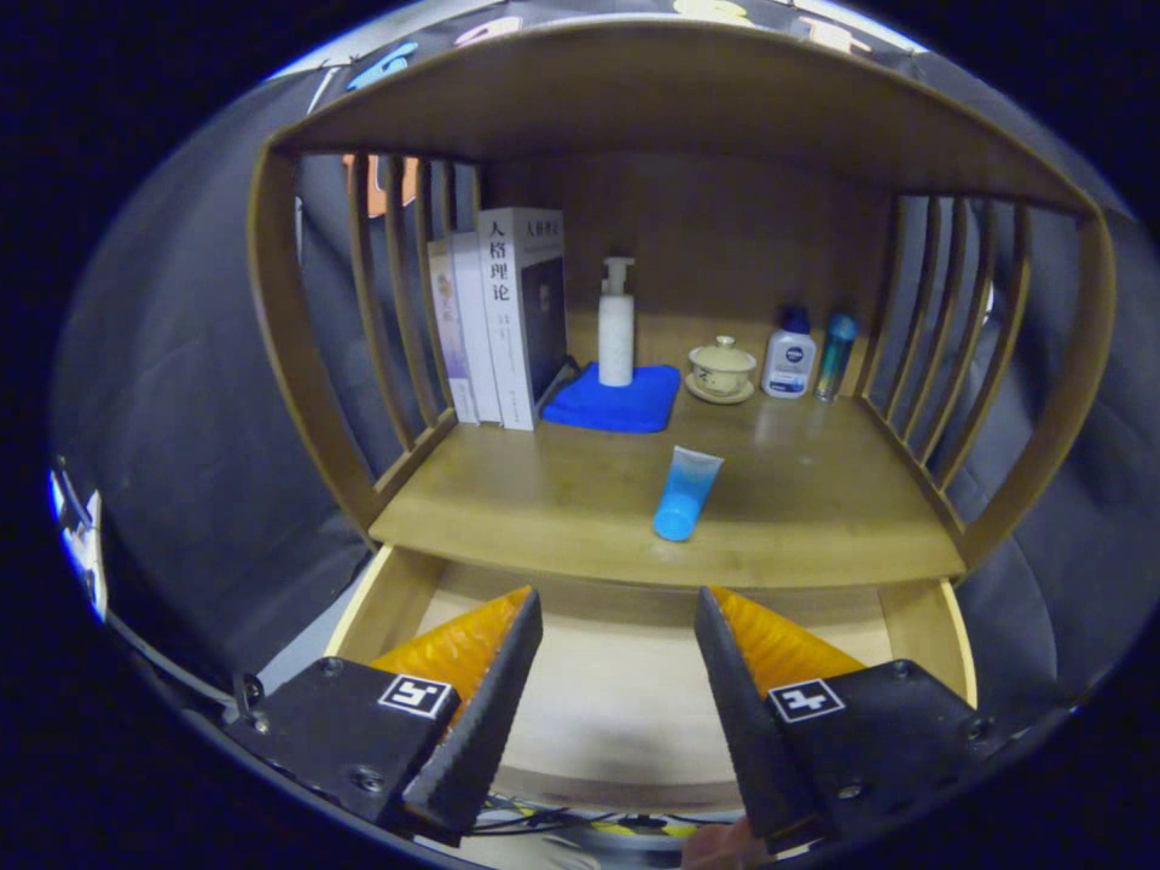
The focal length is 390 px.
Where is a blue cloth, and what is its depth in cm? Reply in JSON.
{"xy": [613, 401], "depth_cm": 44.3}
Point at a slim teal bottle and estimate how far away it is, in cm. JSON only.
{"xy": [834, 353], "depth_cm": 45.9}
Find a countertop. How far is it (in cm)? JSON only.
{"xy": [813, 508], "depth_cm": 30.9}
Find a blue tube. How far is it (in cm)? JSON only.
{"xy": [685, 492], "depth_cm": 29.1}
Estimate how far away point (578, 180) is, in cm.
36.8
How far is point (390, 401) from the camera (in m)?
0.304
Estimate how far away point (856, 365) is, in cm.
47.9
